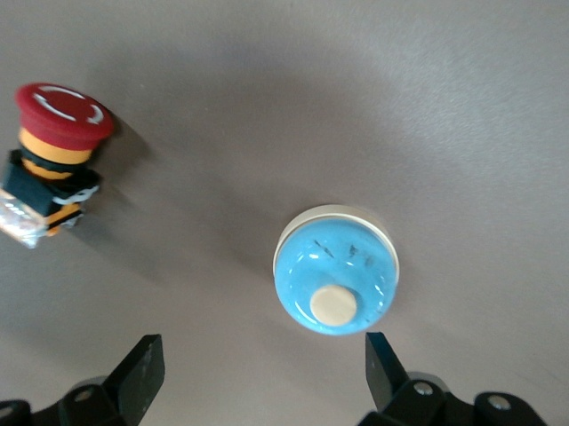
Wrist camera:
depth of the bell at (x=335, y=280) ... 14.6 centimeters
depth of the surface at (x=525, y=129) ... 15.1 centimeters
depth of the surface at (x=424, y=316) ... 18.8 centimeters
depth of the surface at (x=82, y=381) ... 24.0 centimeters
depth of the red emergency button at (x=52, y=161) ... 15.7 centimeters
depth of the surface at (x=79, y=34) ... 16.4 centimeters
